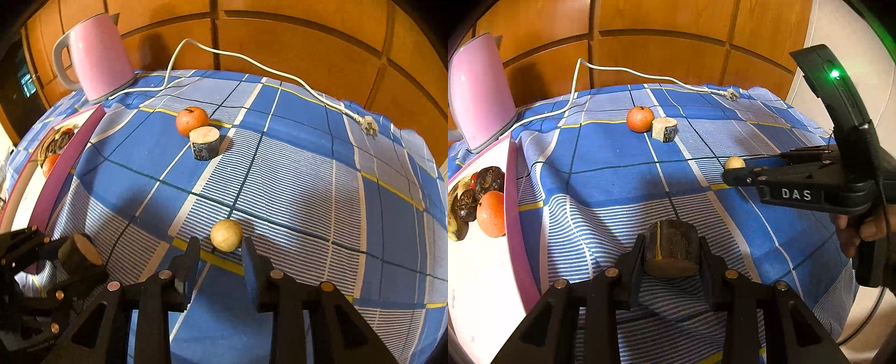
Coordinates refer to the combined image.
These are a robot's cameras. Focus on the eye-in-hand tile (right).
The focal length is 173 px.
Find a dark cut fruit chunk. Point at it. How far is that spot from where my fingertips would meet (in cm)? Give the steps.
Where the fingertips would meet: at (670, 239), depth ≈ 13.1 cm
Dark cut fruit chunk: at (672, 252), depth ≈ 8.6 cm
Forward = object depth - fingertip depth = 8.6 - 13.1 = -4.5 cm
Right of the fingertips ≈ 0.1 cm
Down from the fingertips ≈ -0.5 cm
Total distance = √(forward² + right² + down²) = √((-4.5)² + 0.1² + (-0.5)²) = 4.5 cm
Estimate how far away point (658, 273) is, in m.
0.097
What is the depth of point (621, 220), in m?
0.131
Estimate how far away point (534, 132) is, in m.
0.185
